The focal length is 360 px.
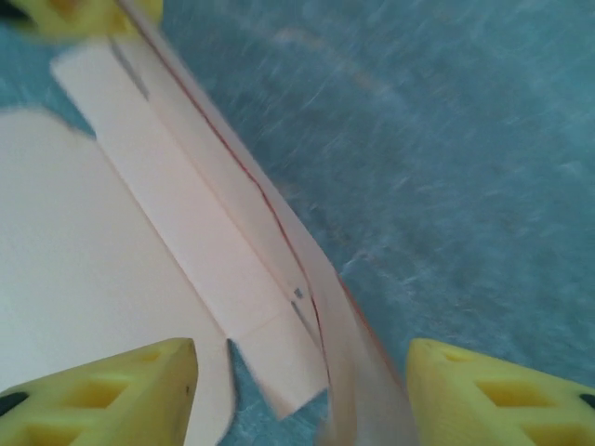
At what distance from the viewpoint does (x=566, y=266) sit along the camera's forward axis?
23.4 cm

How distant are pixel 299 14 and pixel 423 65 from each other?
0.10 meters

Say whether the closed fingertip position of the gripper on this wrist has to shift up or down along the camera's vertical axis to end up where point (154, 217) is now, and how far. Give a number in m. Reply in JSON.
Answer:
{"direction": "up", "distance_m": 0.036}

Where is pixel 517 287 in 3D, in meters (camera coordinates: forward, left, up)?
(0.226, -0.135, -0.042)

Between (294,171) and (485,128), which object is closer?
(294,171)

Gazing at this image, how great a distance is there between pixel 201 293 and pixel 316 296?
0.208 feet

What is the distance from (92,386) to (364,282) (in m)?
0.16

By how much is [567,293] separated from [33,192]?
12.80 inches

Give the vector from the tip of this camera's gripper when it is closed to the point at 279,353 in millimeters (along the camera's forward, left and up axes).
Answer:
(101, 12, -37)

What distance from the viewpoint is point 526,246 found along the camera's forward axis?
0.23m

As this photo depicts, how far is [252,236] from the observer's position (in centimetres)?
20.8

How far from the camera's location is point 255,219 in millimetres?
211

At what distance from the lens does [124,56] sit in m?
0.23

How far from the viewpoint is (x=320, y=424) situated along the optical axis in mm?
191

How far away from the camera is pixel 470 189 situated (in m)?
0.24

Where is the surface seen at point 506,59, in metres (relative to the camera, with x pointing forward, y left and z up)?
(0.271, -0.154, 0.121)

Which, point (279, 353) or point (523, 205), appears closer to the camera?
point (279, 353)

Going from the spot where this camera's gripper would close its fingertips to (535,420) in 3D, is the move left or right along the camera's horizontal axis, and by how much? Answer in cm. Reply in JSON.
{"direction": "right", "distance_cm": 3.7}

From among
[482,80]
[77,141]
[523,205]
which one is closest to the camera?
[77,141]

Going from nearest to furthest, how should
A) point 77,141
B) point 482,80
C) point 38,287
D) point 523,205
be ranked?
1. point 38,287
2. point 77,141
3. point 523,205
4. point 482,80

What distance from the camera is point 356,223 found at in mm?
222

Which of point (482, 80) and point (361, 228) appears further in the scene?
point (482, 80)

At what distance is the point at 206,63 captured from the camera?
0.772ft

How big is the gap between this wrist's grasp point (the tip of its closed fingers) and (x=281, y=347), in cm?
10.8

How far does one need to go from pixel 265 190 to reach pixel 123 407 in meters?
0.17

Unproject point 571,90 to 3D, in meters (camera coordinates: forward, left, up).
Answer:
(0.272, -0.204, 0.098)

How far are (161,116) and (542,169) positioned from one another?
10.09 inches
